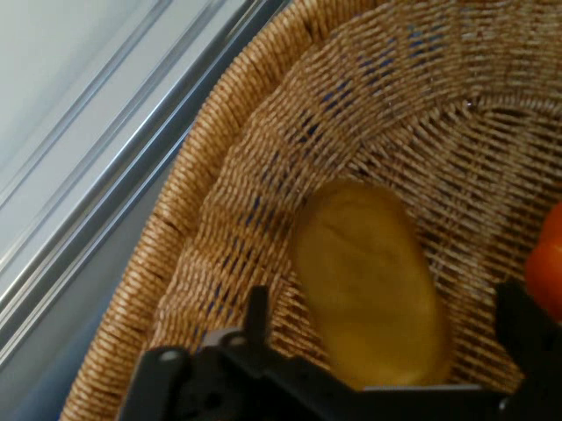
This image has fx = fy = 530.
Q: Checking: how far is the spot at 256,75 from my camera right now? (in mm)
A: The camera is 235 mm from the spot at 256,75.
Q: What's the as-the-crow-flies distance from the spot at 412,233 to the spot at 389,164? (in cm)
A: It comes to 3.9 cm.
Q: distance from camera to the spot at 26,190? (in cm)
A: The depth is 32.8 cm.
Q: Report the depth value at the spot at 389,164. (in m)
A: Approximately 0.274 m.
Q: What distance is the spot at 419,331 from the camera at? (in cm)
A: The camera is 24.4 cm from the spot at 419,331.
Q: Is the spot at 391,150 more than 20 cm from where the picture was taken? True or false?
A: True
